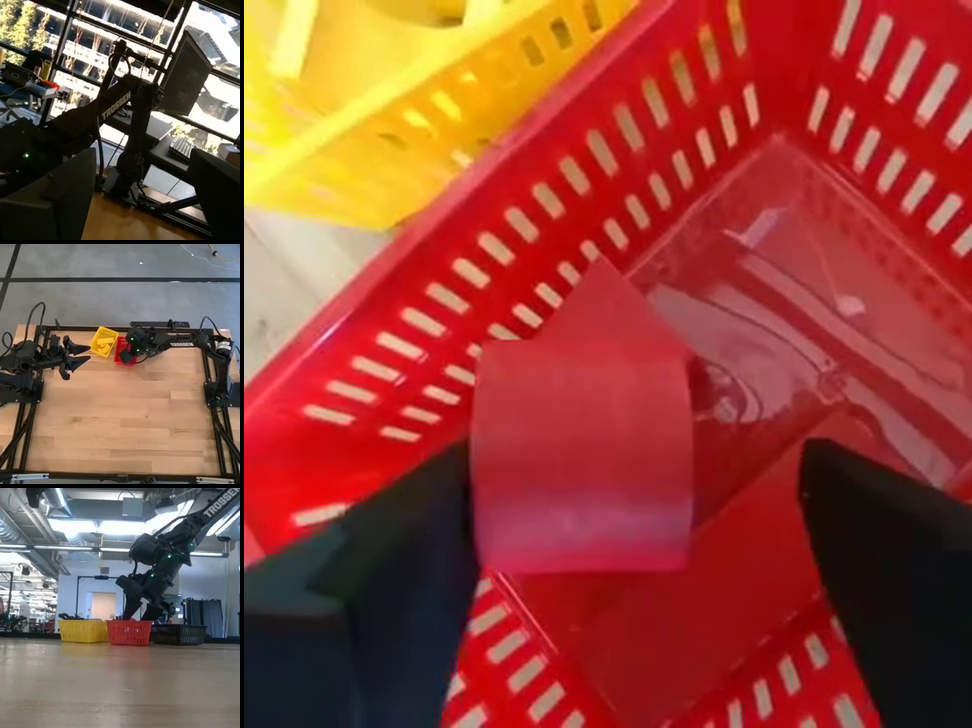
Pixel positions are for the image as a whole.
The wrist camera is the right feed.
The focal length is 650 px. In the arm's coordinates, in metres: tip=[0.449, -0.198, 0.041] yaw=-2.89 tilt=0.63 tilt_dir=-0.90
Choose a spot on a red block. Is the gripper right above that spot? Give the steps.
Red block: at (578, 455)
Going straight down, the gripper lands at: (648, 470)
Error right in the image ≈ -0.007 m
Error up in the image ≈ 0.001 m
Image right, in the arm's axes = (cos(yaw), sin(yaw)) = (cos(-2.89), sin(-2.89)) = (-0.969, -0.249)
Image up, in the arm's axes = (-sin(yaw), cos(yaw)) = (0.249, -0.969)
Move = error right × image right + error up × image up = -0.007 × (-0.969, -0.249) + 0.001 × (0.249, -0.969) = (0.007, 0.001) m
New position = tip + move = (0.449, -0.198) + (0.007, 0.001) = (0.456, -0.197) m
Length of the move = √(0.007² + 0.001²) = 0.007 m
Lined up (within 0.02 m)? 0.007 < 0.02, so yes
